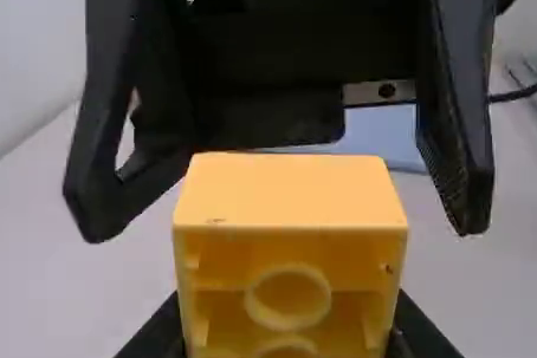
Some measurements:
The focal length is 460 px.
how far away is the yellow block at pixel (289, 247) from the camera in this shot
a) 7 centimetres
b) 19 centimetres
c) 11 centimetres
d) 4 centimetres
a
Teleop check: in the wrist view, should I jog up or down to line up with the yellow block at pixel (289, 247), and how far?
a) up: 3 centimetres
b) down: 3 centimetres
a
